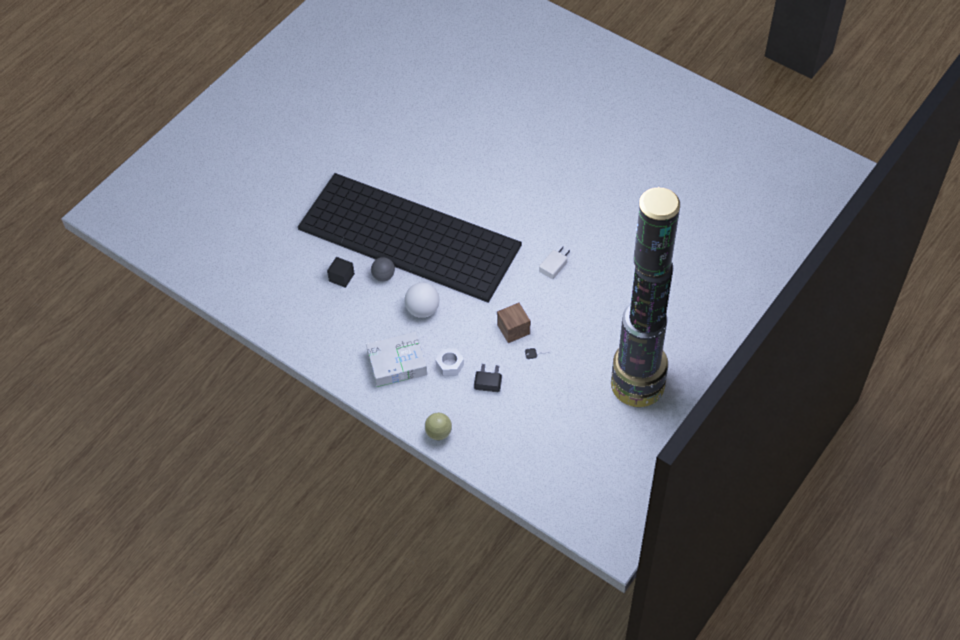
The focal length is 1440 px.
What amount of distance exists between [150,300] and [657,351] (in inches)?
58.90

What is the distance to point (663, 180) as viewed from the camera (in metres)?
2.483

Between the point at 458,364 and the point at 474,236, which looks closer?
the point at 458,364

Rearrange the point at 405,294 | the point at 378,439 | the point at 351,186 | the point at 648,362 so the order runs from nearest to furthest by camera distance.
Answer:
1. the point at 648,362
2. the point at 405,294
3. the point at 351,186
4. the point at 378,439

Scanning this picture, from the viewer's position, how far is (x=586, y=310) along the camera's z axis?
233.5 cm

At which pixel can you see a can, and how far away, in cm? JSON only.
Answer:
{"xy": [639, 349], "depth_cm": 210.8}

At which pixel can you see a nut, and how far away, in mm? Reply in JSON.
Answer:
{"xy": [451, 368], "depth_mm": 2254}

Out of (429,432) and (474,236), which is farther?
(474,236)

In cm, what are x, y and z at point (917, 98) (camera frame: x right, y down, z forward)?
(107.2, -54.3, 352.1)

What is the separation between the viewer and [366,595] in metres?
2.825

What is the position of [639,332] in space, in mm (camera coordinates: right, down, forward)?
(231, 18, 2080)

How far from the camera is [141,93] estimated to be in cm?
358.3

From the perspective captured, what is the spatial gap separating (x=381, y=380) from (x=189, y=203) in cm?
51.0

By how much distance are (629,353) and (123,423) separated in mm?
1358

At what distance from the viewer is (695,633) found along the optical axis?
106.79 inches

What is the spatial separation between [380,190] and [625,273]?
0.445 m

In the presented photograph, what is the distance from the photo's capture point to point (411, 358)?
2.257 meters

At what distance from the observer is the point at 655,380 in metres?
2.178

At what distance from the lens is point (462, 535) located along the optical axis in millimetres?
2892
